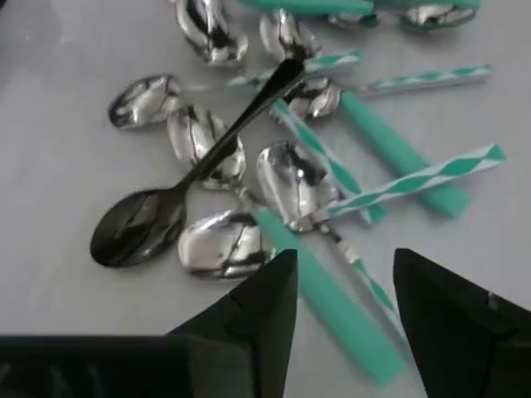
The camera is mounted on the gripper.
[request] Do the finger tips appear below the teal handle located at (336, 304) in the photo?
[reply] No.
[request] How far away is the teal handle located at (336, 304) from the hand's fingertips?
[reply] Around 7.8 cm.
